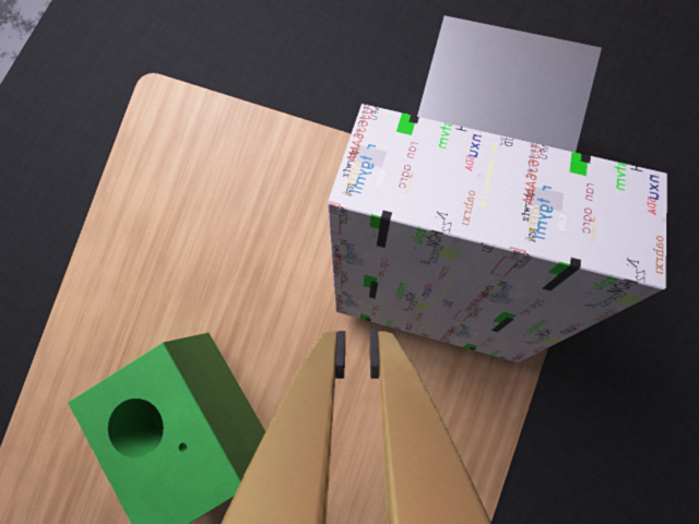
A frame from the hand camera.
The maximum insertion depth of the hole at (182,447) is 0.4 cm.
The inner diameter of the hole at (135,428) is 3.2 cm.
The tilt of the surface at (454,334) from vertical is 19 deg.
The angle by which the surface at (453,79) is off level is 0 deg.
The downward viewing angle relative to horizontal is 84 deg.
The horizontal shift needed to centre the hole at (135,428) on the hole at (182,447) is 2.9 cm.
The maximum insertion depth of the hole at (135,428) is 4.4 cm.
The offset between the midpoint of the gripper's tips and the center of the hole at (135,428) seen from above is 14.4 cm.
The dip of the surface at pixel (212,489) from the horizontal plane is 0 deg.
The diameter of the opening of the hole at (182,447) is 0.5 cm.
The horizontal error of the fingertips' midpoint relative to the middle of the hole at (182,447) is 12.5 cm.
